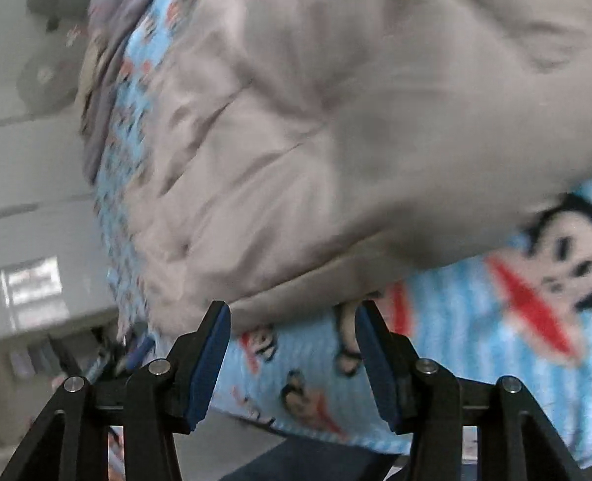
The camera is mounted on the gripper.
**the depth at point (39, 325) in cm?**
Approx. 127.2 centimeters.

**Along the viewing direction, how far away is point (108, 88) in cm?**
Approx. 70.6 centimeters.

**Of point (150, 407) and point (92, 251), which has the smaller depth?**
Point (150, 407).

**Tell me the distance from the camera to point (413, 413). I need it in cm.**
Approx. 6.5 centimeters.

**Point (534, 293) or point (74, 247), which one's closer?**
Point (534, 293).

**Straight-line distance, point (534, 293) to point (150, 407) in cm?**
Approx. 14.7 centimeters.

